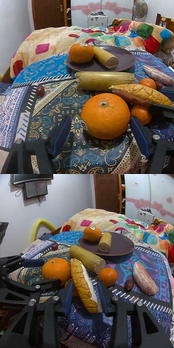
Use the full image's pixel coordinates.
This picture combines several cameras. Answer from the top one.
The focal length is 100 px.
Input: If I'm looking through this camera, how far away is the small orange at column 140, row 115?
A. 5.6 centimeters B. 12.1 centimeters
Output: B.
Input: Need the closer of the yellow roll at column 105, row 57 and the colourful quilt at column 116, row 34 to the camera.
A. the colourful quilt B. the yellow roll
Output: B.
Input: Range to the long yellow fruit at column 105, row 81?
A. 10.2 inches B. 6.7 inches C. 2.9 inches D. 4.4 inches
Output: B.
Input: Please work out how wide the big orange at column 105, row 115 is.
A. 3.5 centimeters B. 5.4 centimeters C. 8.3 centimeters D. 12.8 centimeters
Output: B.
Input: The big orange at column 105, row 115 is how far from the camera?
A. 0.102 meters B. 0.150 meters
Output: A.
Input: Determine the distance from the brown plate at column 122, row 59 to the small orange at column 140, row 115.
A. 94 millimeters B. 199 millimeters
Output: B.
